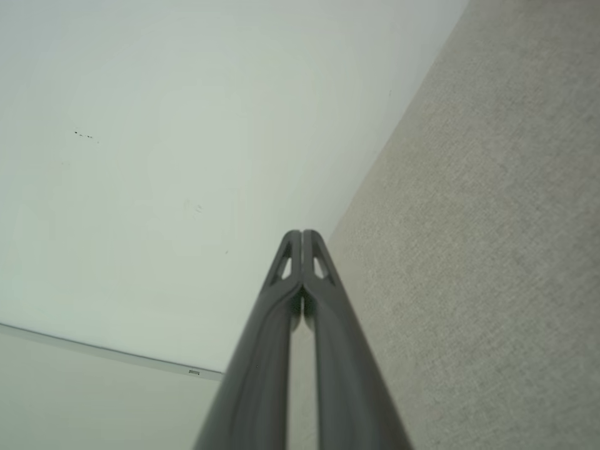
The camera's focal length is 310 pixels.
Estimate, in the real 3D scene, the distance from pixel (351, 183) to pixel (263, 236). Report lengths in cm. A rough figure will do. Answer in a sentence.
As the crow flies, pixel (351, 183) to pixel (263, 236) is 25 cm.
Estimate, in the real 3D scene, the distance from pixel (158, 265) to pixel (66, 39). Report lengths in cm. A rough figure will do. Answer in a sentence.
As the crow flies, pixel (158, 265) to pixel (66, 39) is 53 cm.
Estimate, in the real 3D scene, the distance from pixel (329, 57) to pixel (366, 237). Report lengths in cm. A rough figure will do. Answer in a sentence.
As the crow flies, pixel (329, 57) to pixel (366, 237) is 33 cm.
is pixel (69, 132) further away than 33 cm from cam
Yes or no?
Yes
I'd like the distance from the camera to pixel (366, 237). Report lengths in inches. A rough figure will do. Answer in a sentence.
From the viewpoint of this photo, pixel (366, 237) is 14 in away.
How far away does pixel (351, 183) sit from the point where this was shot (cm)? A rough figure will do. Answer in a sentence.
Relative to the camera, pixel (351, 183) sits at a depth of 65 cm.
